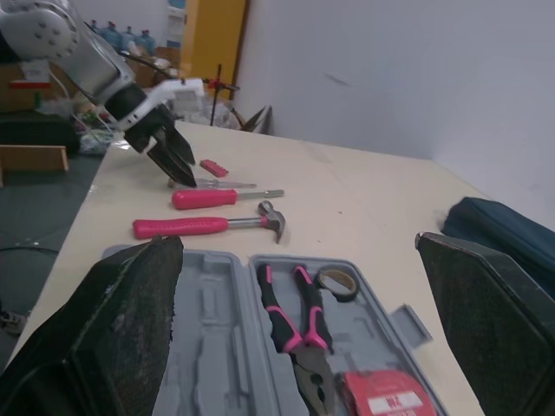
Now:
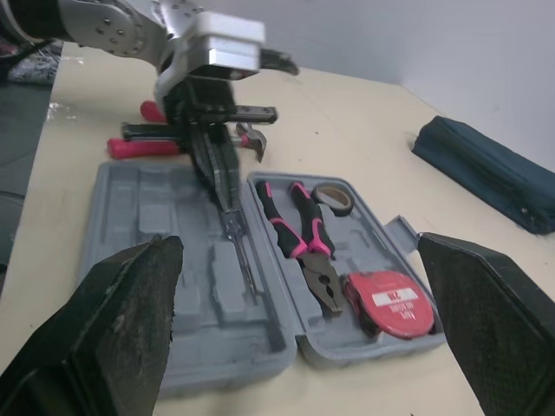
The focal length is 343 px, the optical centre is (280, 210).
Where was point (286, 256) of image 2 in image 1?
[278, 351]
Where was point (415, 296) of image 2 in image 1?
[419, 403]
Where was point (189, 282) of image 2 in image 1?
[172, 380]
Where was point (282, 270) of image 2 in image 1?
[271, 368]
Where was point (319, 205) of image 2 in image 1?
[321, 291]
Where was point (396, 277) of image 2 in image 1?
[398, 378]
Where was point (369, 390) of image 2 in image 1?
out of view
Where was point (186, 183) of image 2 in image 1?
[189, 267]
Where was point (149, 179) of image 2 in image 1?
hidden
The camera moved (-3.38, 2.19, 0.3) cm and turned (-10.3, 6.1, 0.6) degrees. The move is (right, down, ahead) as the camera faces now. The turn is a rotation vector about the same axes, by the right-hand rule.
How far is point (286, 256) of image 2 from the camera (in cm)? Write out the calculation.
In image 1: (278, 351)
Lens distortion: small
Corrected for the turn = (278, 351) rotated by (10.3, -6.1, -0.6) degrees = (243, 284)
Disparity in x = 243 - 286 = -43 px
Pixels from centre = 243 - 280 = -37 px
Depth = (focal length * move right - pixels from centre * move ahead) / disparity = (343 * (-3.38) - (-37) * 0.3) / (-43) = (-1159.34 - (-11.1)) / (-43) = -1148.24 / (-43) = 26.7 cm
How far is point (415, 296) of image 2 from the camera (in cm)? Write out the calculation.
In image 1: (419, 403)
Lens distortion: small
Corrected for the turn = (419, 403) rotated by (10.3, -6.1, -0.6) degrees = (371, 322)
Disparity in x = 371 - 415 = -44 px
Pixels from centre = 371 - 280 = 91 px
Depth = (focal length * move right - pixels from centre * move ahead) / disparity = (343 * (-3.38) - 91 * 0.3) / (-44) = (-1159.34 - 27.3) / (-44) = -1186.64 / (-44) = 27.0 cm
